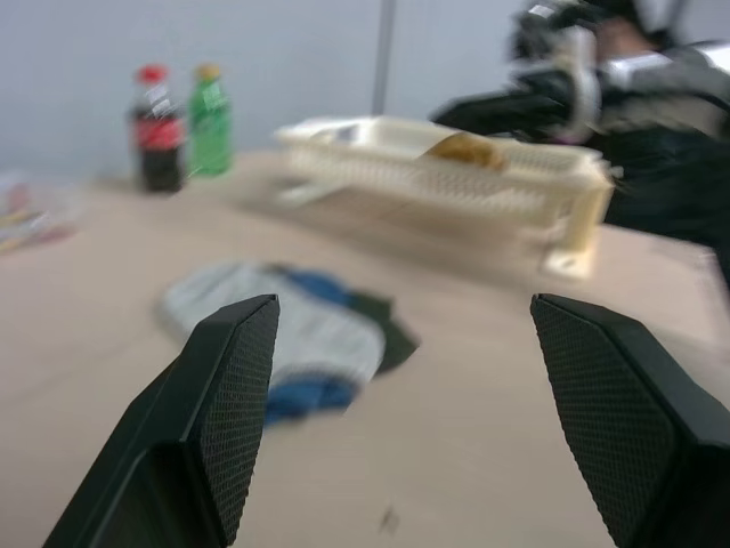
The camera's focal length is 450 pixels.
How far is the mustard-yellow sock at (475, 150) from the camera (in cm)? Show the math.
Actual size ≈ 6.6 cm
Edge pixels: (437, 142), (503, 156)
Size in pixels = sqrt((503 - 437)^2 + (156 - 142)^2) = 67 px
Depth = focal length * actual size / size in pixels = 450 * 6.6 / 67 = 44.3 cm
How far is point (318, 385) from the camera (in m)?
0.250
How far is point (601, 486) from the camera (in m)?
0.074
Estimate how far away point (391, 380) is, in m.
0.294
